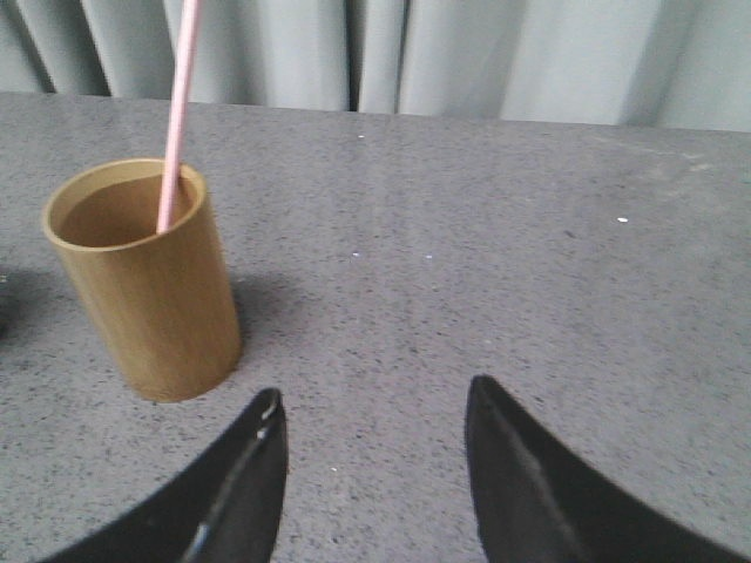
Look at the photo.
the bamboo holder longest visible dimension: 5.8 inches
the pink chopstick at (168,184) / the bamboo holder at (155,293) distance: 2.5 inches
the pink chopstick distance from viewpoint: 12.6 inches
